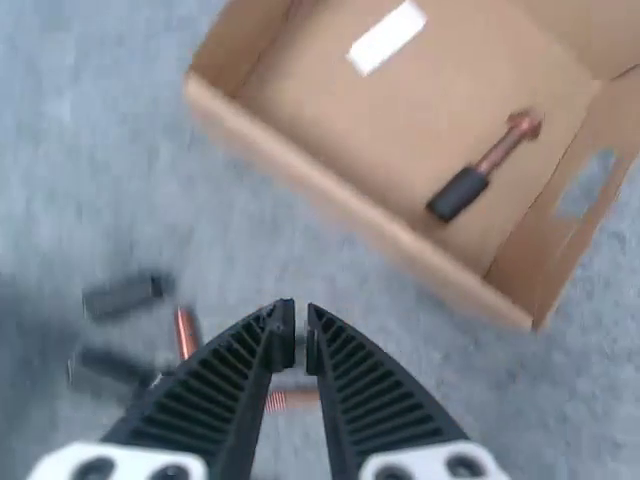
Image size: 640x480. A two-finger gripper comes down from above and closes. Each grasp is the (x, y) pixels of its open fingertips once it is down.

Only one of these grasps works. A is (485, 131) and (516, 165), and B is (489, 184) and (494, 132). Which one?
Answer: A

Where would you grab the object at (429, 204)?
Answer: [[473, 139], [509, 177]]

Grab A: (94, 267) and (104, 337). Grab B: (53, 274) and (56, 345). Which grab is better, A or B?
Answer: A

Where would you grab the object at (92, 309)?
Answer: [[117, 261], [140, 330]]

